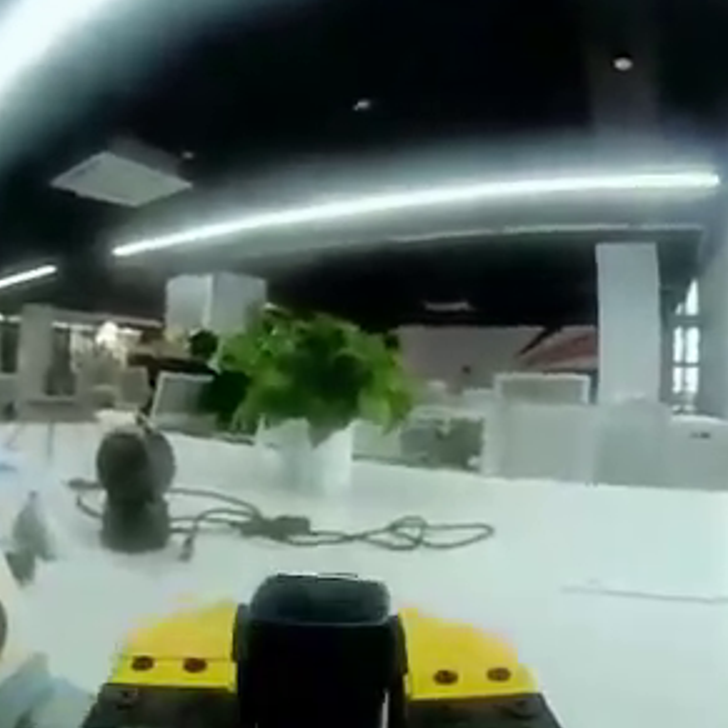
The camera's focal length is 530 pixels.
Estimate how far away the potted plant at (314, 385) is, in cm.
90.8
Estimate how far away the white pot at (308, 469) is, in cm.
95.1
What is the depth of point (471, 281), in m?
4.721
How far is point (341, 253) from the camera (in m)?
4.935
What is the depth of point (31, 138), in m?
3.016
